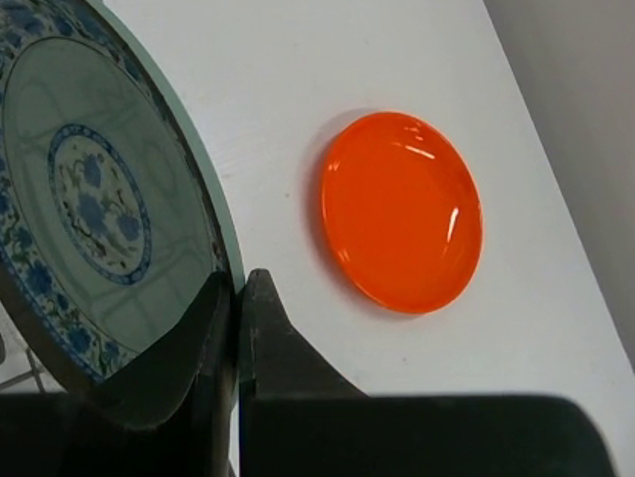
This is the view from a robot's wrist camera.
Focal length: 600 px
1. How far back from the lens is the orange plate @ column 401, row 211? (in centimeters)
46.3 cm
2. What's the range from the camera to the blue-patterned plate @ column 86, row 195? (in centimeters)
17.6 cm
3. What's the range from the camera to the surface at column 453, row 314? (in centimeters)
48.2 cm
